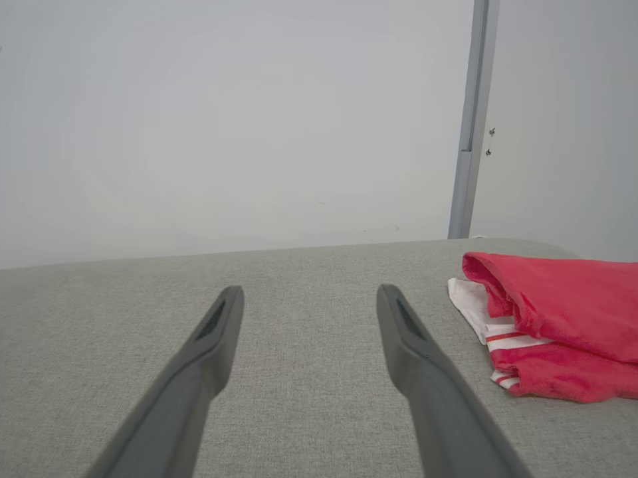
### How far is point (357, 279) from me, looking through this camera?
0.386 metres

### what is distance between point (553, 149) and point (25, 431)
0.906 metres

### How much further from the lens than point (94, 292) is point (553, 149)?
0.276 metres

